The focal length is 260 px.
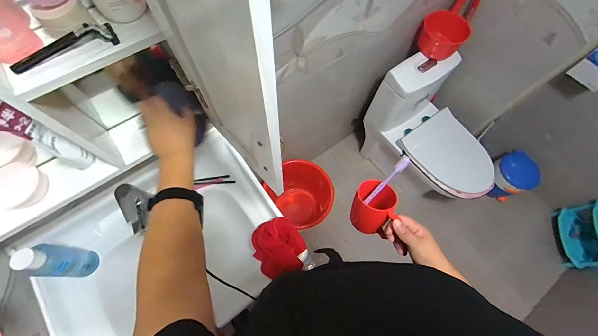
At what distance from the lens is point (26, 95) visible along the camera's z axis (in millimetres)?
322

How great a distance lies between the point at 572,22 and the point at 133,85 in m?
1.419

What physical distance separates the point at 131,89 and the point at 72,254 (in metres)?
0.431

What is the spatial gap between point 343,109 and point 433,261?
3.877 ft

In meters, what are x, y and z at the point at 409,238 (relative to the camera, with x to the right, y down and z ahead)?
(0.208, 0.133, 0.480)

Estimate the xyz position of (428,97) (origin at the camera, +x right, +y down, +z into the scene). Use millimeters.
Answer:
(686, -377, 1356)

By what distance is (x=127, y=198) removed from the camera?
0.635m

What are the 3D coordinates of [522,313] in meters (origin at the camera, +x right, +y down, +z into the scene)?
(1.431, 0.935, 1.633)

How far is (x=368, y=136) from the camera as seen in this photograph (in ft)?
5.235

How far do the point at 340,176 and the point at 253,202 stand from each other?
1.093 m

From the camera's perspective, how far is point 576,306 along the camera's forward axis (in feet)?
4.944

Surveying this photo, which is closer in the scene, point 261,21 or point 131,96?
point 261,21

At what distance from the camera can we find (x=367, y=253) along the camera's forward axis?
1527mm

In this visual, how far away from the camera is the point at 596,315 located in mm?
1453

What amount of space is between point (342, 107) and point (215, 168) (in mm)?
955

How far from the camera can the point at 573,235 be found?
4.940 feet

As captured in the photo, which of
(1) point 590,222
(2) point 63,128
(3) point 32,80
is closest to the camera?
(3) point 32,80

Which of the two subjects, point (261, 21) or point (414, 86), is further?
point (414, 86)

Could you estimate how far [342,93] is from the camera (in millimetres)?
1449

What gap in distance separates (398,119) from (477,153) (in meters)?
0.466

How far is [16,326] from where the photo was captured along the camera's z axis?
53.8 centimetres

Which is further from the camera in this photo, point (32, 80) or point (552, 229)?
point (552, 229)

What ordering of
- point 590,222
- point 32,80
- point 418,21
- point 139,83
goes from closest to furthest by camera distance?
1. point 32,80
2. point 139,83
3. point 418,21
4. point 590,222
